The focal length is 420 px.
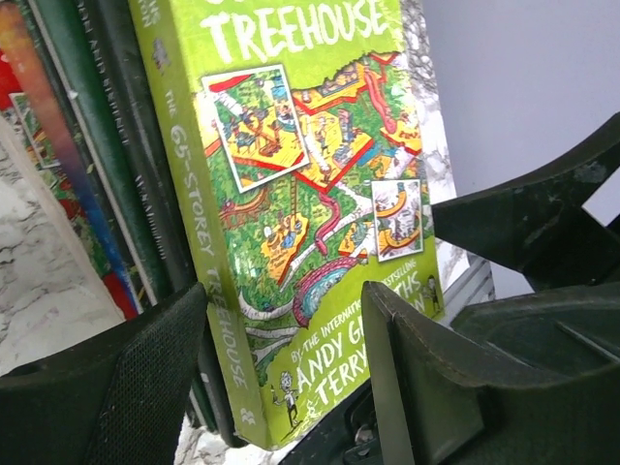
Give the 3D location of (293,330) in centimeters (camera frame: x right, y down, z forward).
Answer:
(-0.7, 3.7, 15.9)

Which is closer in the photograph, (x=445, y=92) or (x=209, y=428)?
(x=209, y=428)

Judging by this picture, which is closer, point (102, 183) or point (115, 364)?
point (115, 364)

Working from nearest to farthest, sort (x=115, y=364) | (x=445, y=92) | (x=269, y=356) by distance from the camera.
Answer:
(x=115, y=364) → (x=269, y=356) → (x=445, y=92)

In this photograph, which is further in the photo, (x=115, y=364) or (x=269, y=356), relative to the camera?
(x=269, y=356)

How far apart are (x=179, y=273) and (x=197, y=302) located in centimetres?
2.7

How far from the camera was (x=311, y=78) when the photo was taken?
16.8 cm

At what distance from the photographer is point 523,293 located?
0.676m

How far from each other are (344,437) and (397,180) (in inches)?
11.90

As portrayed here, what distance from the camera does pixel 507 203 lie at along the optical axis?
229 millimetres

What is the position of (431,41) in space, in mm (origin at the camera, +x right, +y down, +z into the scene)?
(179, -283, 625)

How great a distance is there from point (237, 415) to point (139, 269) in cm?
6.8

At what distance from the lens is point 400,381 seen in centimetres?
9.4

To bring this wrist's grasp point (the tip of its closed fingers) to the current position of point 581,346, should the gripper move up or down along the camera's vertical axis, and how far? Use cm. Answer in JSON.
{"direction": "down", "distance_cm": 2.2}

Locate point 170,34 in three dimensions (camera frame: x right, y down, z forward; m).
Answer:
(-0.043, -0.062, 0.130)

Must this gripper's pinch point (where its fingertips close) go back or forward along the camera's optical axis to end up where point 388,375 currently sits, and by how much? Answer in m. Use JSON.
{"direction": "back", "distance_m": 0.043}

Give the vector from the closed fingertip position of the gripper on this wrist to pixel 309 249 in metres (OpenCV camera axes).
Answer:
(0.009, -0.014, 0.018)

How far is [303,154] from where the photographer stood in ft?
0.541

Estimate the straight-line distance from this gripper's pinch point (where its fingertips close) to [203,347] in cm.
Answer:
4.1

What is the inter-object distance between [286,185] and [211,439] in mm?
228

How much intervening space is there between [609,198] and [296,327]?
1.871 ft

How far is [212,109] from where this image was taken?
0.447 ft

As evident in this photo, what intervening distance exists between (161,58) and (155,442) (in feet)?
0.370

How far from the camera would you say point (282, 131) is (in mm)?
157

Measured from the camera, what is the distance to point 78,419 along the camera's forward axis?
0.061m

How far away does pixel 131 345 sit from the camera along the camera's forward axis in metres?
0.086

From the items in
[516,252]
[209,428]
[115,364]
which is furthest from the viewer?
[516,252]
